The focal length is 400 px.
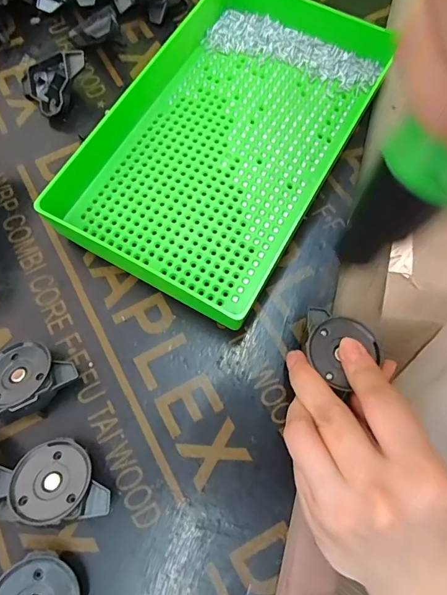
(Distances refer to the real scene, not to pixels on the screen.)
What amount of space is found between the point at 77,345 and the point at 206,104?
0.655 ft

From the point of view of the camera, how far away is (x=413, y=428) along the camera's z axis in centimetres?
18.3

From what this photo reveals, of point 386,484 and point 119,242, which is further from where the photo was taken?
point 119,242

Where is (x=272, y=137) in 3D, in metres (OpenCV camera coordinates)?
(0.035, -0.116, 0.292)

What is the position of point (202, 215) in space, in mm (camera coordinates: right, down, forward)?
(-14, -56, 272)

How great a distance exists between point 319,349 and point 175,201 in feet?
0.451

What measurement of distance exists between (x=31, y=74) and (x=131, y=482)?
0.310 metres

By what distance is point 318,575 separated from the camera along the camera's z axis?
21.1 cm

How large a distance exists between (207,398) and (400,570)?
0.127 metres

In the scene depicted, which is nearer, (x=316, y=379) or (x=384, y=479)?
(x=384, y=479)

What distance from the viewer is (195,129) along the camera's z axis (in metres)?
0.294

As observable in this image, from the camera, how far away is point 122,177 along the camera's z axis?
282 millimetres

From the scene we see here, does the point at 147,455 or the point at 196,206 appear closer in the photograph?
the point at 147,455

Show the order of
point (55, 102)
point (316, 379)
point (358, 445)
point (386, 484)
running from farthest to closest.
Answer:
point (55, 102), point (316, 379), point (358, 445), point (386, 484)

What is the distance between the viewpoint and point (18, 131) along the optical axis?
313 millimetres

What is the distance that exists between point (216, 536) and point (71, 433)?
103mm

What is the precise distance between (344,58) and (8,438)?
1.173 feet

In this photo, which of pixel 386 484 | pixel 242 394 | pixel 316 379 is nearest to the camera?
pixel 386 484

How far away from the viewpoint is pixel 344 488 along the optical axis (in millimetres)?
179

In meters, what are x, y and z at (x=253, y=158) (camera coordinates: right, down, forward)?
(0.021, -0.099, 0.286)

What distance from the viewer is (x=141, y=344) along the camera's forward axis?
0.256 m

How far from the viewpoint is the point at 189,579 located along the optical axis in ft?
0.699

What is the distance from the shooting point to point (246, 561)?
217mm
